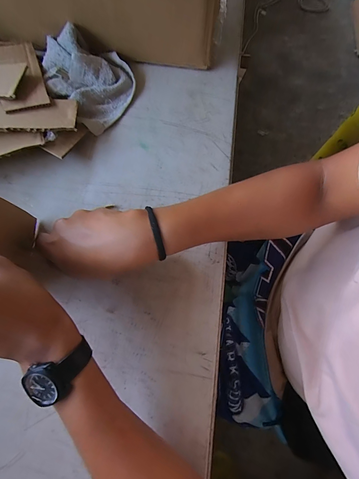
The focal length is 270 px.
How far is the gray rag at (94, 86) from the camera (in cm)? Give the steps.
Edges: (46, 37), (125, 111)
Real span ≈ 15.0 cm
Apparent span = √((125 - 46)² + (111 - 37)²) = 108 px
Depth = focal length · real span / apparent span = 270 · 15.0 / 108 = 37.5 cm
